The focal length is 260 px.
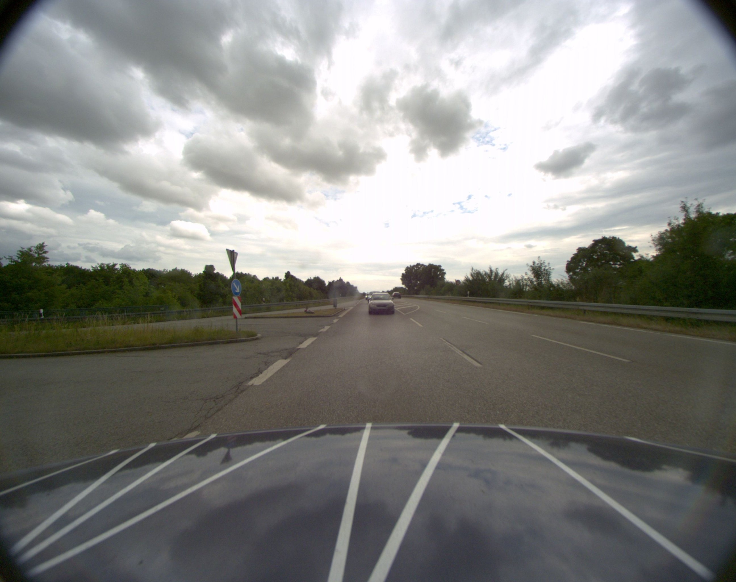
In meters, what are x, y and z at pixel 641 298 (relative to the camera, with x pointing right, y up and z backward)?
(11.04, -0.18, -10.51)

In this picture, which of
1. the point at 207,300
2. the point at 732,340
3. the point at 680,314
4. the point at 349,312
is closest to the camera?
the point at 732,340

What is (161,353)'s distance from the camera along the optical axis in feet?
24.3

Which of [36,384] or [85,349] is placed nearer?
[36,384]

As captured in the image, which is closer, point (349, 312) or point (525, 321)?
point (525, 321)

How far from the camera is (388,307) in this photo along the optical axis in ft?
56.8

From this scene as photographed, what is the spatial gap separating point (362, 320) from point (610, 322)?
10.8 m

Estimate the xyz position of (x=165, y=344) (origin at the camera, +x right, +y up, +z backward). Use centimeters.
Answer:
(-618, -153, -783)

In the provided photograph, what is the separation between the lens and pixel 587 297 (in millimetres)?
14270

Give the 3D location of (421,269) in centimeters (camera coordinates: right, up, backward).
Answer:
(1405, 663, -6943)

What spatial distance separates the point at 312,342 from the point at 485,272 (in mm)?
25367

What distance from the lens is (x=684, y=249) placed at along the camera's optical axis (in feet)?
32.1

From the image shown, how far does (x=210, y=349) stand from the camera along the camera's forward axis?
787cm

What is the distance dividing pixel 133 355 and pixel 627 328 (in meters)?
15.8

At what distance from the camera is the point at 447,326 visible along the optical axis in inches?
451

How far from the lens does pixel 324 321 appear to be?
1466cm

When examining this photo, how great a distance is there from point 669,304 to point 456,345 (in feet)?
28.4

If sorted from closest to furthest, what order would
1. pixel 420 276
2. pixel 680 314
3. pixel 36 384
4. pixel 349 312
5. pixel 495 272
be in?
1. pixel 36 384
2. pixel 680 314
3. pixel 349 312
4. pixel 495 272
5. pixel 420 276

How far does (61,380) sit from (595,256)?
50.0 meters

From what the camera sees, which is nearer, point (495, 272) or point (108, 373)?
point (108, 373)

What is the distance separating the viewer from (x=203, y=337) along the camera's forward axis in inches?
338

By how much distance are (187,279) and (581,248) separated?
90.7 meters

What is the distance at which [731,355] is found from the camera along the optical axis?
574 cm
